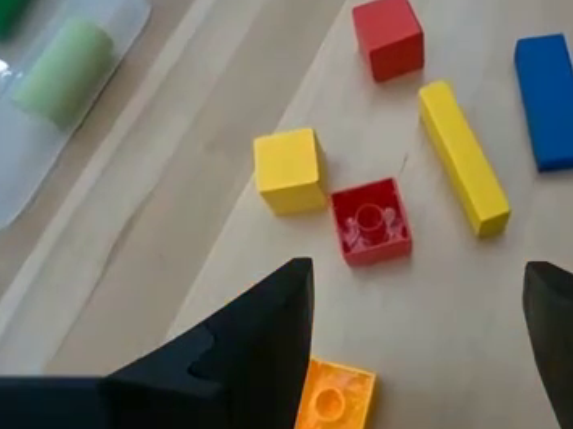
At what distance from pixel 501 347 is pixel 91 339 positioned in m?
0.197

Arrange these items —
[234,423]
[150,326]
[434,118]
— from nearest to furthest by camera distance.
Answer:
[234,423] → [434,118] → [150,326]

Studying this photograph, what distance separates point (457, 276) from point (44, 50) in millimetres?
254

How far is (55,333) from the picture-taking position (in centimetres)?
28.1

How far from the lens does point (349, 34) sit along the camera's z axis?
0.985 ft

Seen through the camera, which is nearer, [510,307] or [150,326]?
[510,307]

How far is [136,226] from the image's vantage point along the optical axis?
11.44 inches

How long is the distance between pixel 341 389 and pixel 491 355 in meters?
0.069

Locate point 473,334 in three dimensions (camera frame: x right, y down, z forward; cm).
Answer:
(8.4, 5.4, 22.8)

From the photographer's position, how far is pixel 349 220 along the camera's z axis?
240 mm

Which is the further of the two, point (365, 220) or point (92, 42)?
point (92, 42)

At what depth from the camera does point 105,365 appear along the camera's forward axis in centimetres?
26.8

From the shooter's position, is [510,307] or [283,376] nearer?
[283,376]

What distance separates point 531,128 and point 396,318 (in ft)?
0.373

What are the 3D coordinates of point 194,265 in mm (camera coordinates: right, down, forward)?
(-45, 25, 274)

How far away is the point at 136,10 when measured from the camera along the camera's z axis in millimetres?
334

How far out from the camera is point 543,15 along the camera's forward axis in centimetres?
27.2

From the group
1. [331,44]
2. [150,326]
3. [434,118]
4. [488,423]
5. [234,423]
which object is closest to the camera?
[234,423]

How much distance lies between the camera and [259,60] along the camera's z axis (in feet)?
1.015

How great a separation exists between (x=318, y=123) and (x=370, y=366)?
0.427ft

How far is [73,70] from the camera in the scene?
30.7 centimetres

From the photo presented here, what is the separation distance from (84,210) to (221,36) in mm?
129

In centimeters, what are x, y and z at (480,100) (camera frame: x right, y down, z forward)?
(10.3, -6.1, 26.5)
